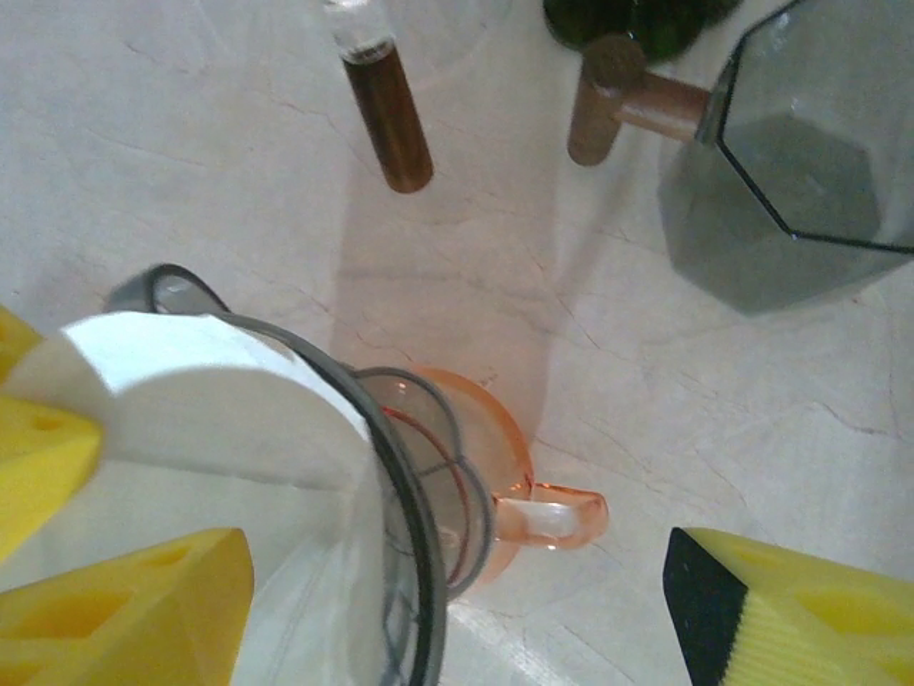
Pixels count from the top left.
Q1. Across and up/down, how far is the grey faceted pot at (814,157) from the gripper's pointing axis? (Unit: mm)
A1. 155 millimetres right / 39 millimetres up

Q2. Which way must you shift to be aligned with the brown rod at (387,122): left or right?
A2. left

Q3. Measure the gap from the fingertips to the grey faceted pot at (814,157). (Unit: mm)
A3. 244 millimetres

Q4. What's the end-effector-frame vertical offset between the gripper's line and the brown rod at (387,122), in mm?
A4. 54 millimetres up

